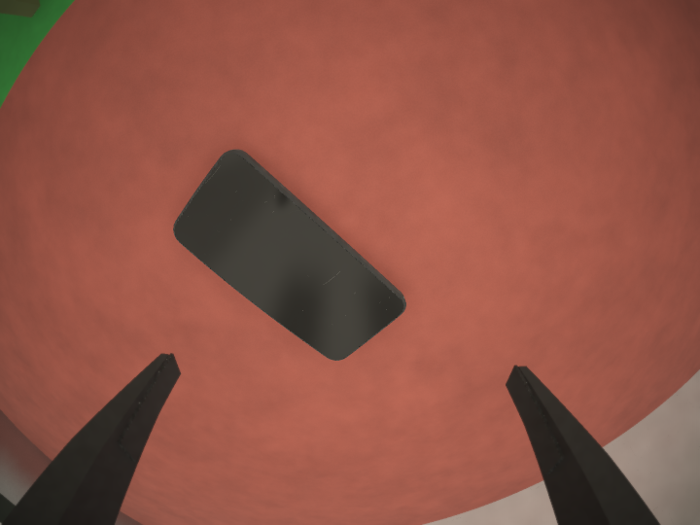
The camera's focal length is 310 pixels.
Q1. Estimate how far pixel column 83, row 106 sits to the left or right of the gripper tips. I need it in cm. Return JSON. Count right as positive.
A1. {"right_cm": -18.0}

Q2. I'm aiming for the phone: left or right from here? Return JSON.
A2. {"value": "left"}

Q3. Find which of pixel column 686, row 241 and pixel column 460, row 279 is closer to the robot's fingertips. Return JSON.
A3. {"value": "pixel column 460, row 279"}

Q4. What forward distance along the tool axis separates the fingertips from the phone? I need it in cm. Return JSON.
A4. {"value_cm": 10.1}

Q5. If the gripper moves 5 cm in the direction it points, is it still short of pixel column 83, row 106, or not? Return JSON.
A5. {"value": true}

